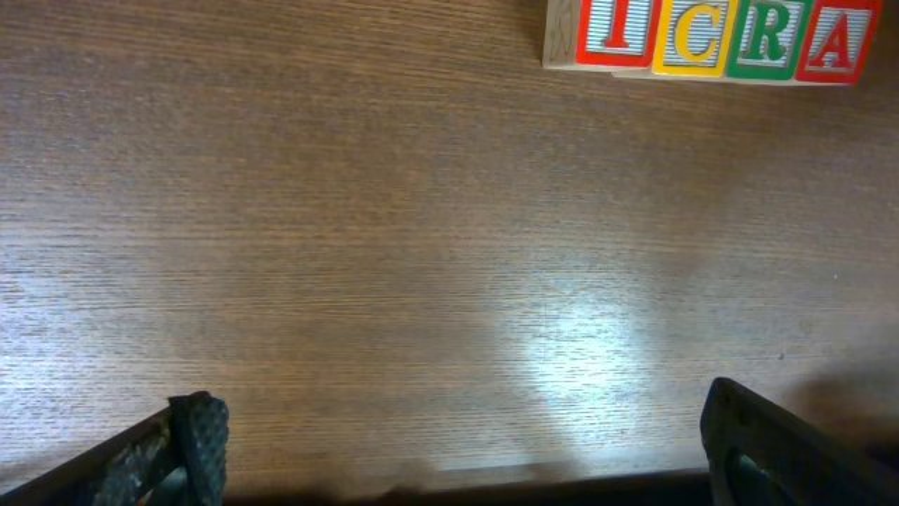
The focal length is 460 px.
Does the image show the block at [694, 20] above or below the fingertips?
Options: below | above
above
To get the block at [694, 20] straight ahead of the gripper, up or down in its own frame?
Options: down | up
up
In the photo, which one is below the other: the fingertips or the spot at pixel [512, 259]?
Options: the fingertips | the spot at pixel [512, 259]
the fingertips
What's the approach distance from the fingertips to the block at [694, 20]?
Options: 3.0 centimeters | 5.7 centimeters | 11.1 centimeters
11.1 centimeters
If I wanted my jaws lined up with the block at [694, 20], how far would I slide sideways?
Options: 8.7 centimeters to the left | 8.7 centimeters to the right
8.7 centimeters to the right
